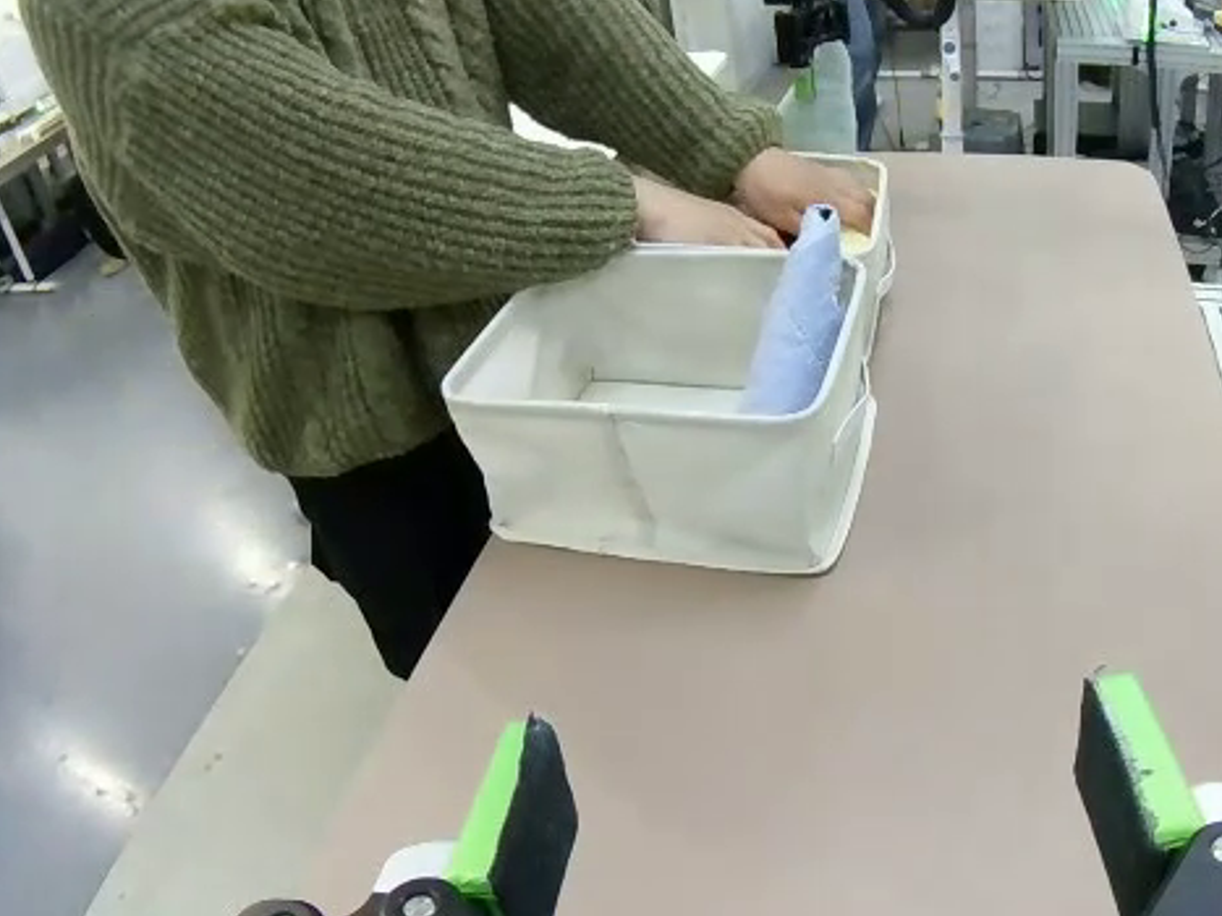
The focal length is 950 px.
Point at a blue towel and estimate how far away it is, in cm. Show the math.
Pixel: (804, 315)
Opposite edges: (770, 305), (840, 324)
Span in pixels = sqrt((840 - 770)^2 + (324 - 305)^2) = 73 px
Actual span ≈ 5.3 cm
Depth = focal length * actual span / span in pixels = 950 * 5.3 / 73 = 69.0 cm
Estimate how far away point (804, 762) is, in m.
0.55
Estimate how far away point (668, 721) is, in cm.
58.8
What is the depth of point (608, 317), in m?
0.83
